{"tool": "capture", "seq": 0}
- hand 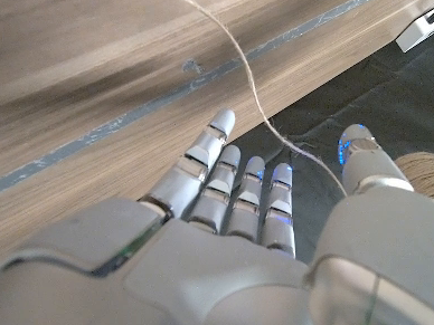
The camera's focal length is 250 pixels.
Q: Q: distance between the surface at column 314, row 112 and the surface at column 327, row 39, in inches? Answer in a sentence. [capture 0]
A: The real-world distance between the surface at column 314, row 112 and the surface at column 327, row 39 is approximately 8.6 inches.
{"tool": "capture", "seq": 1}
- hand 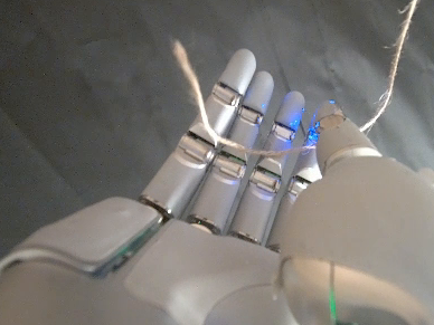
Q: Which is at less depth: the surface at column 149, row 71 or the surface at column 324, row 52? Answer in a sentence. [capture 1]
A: Of the surface at column 149, row 71 and the surface at column 324, row 52, the one in front from the camera's view is the surface at column 149, row 71.
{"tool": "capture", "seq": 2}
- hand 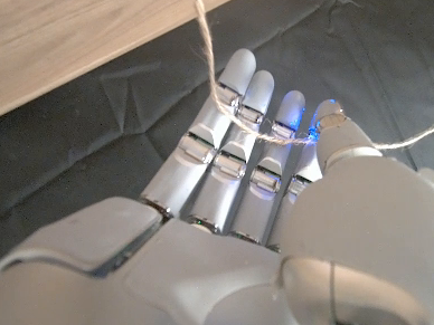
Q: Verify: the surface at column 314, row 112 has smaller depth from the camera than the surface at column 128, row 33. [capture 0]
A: No.
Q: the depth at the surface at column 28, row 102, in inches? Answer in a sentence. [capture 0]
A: The camera is separated from the surface at column 28, row 102 by 6.9 inches.
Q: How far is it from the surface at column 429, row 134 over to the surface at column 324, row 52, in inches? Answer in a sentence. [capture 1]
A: Going straight from the surface at column 429, row 134 to the surface at column 324, row 52 covers 15.8 inches.
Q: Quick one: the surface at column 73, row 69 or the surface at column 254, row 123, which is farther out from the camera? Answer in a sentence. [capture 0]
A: Comparing how far the surface at column 254, row 123 and the surface at column 73, row 69 are from the camera, the farther is the surface at column 254, row 123.
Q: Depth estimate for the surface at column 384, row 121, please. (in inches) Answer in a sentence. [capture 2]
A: The surface at column 384, row 121 lies at roughly 16.7 inches from the camera.
